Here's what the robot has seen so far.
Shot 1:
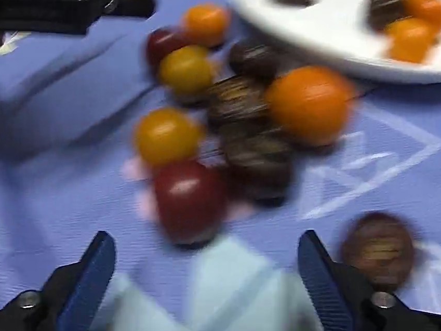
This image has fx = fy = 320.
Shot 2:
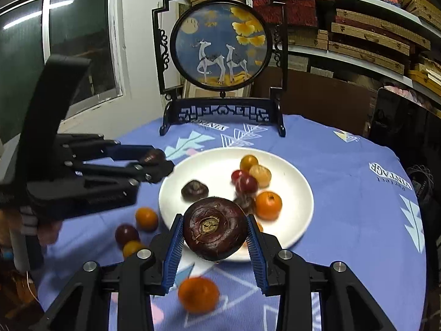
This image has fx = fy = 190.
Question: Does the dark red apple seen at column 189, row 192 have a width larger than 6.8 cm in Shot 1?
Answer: Nope.

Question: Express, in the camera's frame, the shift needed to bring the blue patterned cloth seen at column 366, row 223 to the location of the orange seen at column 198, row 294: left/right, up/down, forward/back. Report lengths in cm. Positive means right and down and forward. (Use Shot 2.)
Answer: [-29.0, 3.5, -8.1]

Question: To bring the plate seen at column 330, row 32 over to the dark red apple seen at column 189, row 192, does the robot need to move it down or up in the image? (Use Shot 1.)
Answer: down

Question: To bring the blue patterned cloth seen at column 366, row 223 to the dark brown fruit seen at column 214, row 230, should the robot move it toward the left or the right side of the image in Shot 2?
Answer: left

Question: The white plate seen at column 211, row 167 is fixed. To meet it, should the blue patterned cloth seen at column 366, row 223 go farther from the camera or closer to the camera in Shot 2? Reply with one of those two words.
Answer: farther

